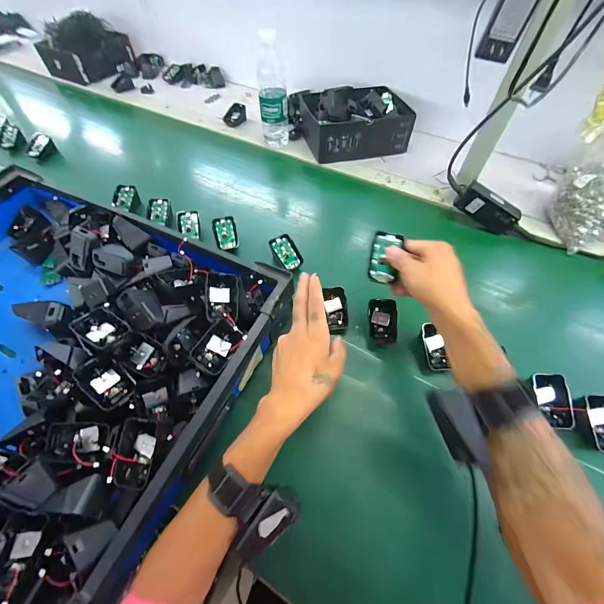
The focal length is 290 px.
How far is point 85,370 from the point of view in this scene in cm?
35.5

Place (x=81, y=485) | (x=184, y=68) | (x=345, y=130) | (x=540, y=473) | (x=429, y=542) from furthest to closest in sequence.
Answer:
(x=184, y=68)
(x=345, y=130)
(x=429, y=542)
(x=81, y=485)
(x=540, y=473)

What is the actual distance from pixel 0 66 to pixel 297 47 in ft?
4.697

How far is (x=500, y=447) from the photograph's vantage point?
256 millimetres

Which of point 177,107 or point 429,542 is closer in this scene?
point 429,542

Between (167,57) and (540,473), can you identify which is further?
(167,57)

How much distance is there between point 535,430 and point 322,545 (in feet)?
1.212

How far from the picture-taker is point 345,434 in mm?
504

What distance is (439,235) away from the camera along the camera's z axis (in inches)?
32.13

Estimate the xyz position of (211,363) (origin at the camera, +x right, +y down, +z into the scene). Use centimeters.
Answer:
(-11.3, 7.7, 36.1)

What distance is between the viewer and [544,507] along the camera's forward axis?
22.6 centimetres

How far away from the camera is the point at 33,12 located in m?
1.279

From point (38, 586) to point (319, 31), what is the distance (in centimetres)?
129.5

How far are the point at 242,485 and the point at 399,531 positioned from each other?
290 mm

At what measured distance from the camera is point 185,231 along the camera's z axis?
56.9 cm

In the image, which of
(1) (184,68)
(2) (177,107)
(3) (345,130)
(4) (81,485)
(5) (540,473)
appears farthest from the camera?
(1) (184,68)

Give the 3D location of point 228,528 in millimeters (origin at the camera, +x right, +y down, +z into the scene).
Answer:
(-73, 227, 290)

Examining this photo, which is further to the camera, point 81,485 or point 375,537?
point 375,537

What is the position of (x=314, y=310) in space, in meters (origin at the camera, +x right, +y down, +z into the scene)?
(0.015, 0.010, 0.344)

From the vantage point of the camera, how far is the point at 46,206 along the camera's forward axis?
1.869ft

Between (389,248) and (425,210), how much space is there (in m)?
0.547

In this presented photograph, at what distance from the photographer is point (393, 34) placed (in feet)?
2.677

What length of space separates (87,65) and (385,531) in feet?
5.125
